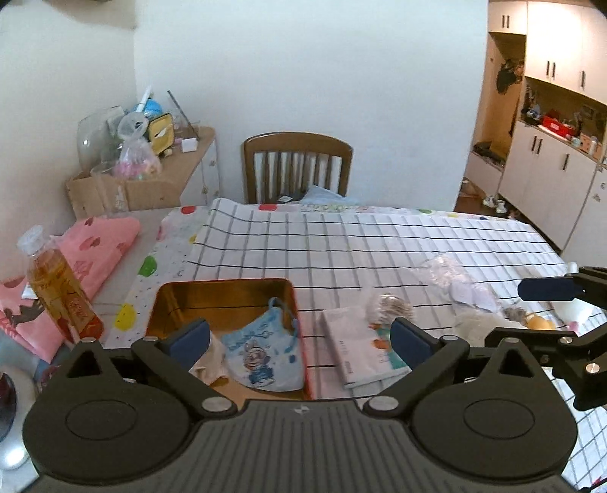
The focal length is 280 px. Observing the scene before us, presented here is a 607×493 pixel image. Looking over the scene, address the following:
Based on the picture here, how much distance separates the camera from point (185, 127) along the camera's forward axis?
3.314ft

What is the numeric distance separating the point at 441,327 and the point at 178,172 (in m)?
0.775

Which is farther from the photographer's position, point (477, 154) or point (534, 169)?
point (477, 154)

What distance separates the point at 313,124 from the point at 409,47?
1.905 ft

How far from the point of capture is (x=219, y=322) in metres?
0.382

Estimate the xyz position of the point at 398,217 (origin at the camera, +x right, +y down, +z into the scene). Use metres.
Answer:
(0.228, -0.081, 0.632)

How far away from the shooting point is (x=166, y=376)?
0.222 ft

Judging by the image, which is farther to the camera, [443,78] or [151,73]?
[443,78]

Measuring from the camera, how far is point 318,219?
0.607 meters

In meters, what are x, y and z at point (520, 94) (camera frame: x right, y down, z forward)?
(2.088, -1.504, 1.757)

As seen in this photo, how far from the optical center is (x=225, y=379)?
1.012ft

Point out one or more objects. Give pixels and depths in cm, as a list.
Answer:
- wooden chair (298, 166): 119.9 cm
- checked tablecloth (341, 246): 53.7 cm
- crumpled beige cloth (207, 364): 30.1 cm
- red tin (224, 288): 36.9 cm
- flat tissue packet (357, 352): 32.7 cm
- blue printed face mask (261, 348): 33.4 cm

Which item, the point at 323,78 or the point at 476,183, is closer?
the point at 323,78

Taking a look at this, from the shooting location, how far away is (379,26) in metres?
0.879

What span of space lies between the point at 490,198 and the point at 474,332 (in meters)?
2.660

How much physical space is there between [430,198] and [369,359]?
1331 mm

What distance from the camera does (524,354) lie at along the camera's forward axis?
0.070 meters

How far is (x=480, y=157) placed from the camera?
249.0 centimetres
